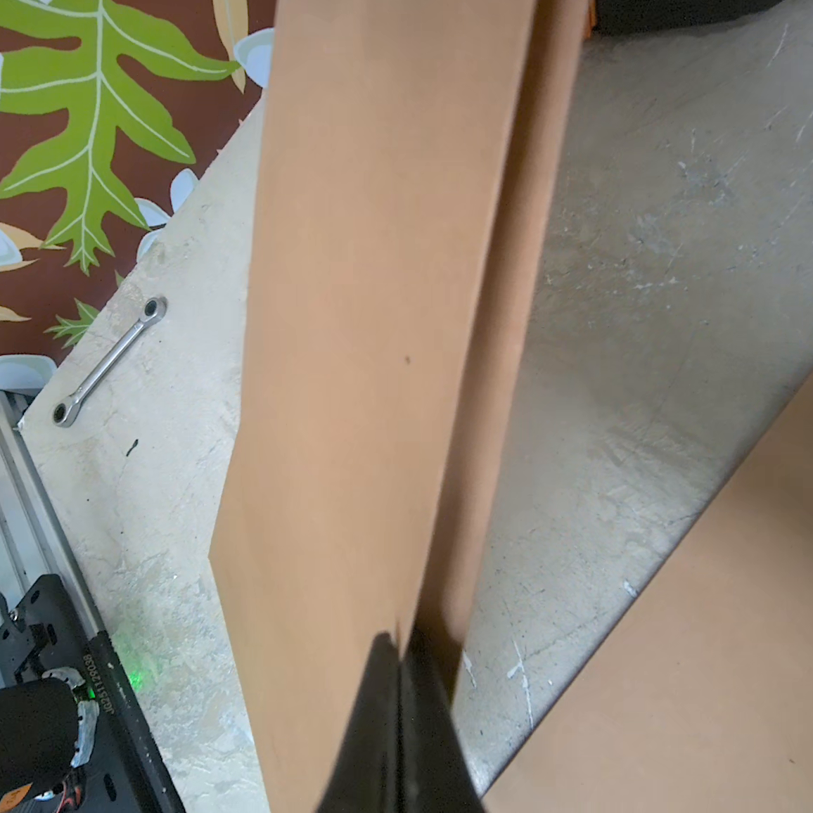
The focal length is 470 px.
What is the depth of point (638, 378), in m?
0.251
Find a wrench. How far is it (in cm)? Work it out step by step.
Pixel: (67, 410)
Edges: (56, 423), (165, 298)
Span in pixels = √((165 - 56)² + (423 - 298)²) = 166 px
Actual span ≈ 14.8 cm
Distance from the camera = focal length · actual span / span in pixels = 470 · 14.8 / 166 = 41.9 cm
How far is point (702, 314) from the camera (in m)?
0.247
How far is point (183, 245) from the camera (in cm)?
42.0
